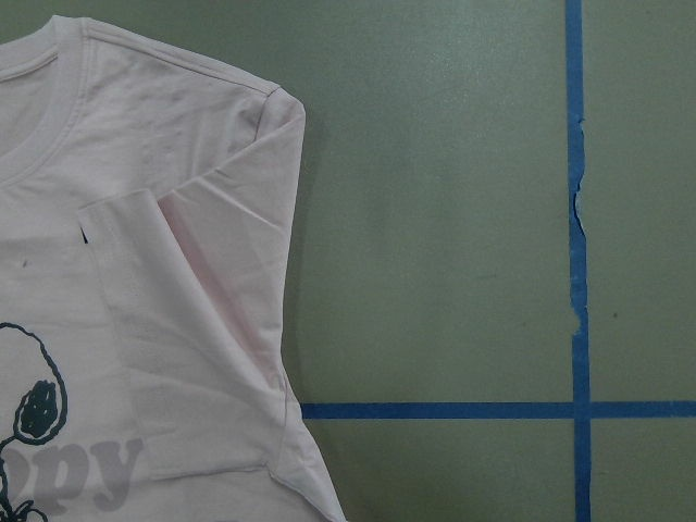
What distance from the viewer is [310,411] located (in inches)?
12.23

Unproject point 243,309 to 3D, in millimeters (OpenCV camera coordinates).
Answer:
(-66, 31, 311)

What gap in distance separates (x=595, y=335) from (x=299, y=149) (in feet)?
0.703

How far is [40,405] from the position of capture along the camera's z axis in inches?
12.40

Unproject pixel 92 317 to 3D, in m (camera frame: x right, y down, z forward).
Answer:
(-0.161, 0.036, 0.316)

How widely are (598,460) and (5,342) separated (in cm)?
37.4

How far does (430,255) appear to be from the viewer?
311mm

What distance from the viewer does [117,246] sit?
12.49 inches

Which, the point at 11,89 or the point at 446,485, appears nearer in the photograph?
the point at 446,485

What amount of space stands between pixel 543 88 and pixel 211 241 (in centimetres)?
22.8

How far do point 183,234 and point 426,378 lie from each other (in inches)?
6.96

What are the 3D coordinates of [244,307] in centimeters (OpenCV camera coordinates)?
(-6.5, 3.0, 31.1)

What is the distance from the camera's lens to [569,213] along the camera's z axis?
0.308 meters

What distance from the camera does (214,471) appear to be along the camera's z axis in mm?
310

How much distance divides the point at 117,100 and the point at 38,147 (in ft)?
0.196

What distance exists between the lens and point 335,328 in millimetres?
312

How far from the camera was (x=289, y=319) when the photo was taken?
0.314 metres

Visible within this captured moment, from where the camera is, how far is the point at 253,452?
1.014ft

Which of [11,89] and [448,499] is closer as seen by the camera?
[448,499]

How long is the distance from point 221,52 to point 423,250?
0.592ft
